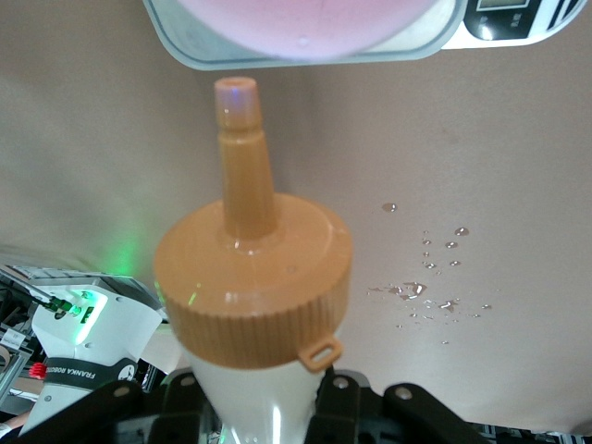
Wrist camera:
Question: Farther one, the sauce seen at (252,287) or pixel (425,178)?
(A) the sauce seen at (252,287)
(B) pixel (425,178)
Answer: B

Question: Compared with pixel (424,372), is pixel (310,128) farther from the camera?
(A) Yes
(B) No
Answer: B

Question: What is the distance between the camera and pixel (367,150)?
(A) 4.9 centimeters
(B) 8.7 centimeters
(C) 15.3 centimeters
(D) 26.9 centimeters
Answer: D

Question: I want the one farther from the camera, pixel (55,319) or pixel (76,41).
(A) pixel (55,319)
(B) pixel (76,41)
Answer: A

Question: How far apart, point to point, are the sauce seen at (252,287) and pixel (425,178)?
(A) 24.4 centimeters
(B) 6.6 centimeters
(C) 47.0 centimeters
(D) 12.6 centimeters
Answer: A

